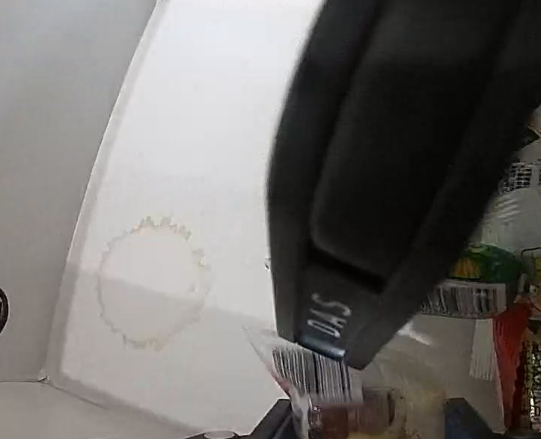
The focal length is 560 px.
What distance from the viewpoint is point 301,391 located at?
0.415ft

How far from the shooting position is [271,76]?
20.5 cm

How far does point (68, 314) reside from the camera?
0.212 meters

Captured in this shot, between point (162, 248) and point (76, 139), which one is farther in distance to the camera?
point (76, 139)

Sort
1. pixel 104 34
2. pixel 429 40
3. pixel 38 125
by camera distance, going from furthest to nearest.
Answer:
pixel 104 34 → pixel 38 125 → pixel 429 40

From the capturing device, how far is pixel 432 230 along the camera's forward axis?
52mm

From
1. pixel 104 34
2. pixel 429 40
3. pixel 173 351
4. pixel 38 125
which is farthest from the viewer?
pixel 104 34

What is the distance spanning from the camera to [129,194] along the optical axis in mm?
214

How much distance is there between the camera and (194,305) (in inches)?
7.63

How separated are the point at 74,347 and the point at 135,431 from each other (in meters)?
0.043

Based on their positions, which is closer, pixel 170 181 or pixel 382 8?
pixel 382 8

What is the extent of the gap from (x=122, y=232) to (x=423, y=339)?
0.119m

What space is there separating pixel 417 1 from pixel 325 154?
17mm

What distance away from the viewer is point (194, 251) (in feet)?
0.652

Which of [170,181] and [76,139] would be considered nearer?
[170,181]

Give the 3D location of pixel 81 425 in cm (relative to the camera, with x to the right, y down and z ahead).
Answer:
(-7.4, 7.4, 19.2)

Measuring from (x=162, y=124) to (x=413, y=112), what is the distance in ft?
0.594

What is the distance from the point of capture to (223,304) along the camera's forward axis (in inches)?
7.49

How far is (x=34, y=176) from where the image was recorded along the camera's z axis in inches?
8.57

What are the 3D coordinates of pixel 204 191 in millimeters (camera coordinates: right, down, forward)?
(-24, -10, 203)

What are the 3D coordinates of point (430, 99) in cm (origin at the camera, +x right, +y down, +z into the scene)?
(1.3, -1.0, 4.5)

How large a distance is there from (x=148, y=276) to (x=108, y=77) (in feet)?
0.298

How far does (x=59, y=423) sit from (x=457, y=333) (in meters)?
0.146
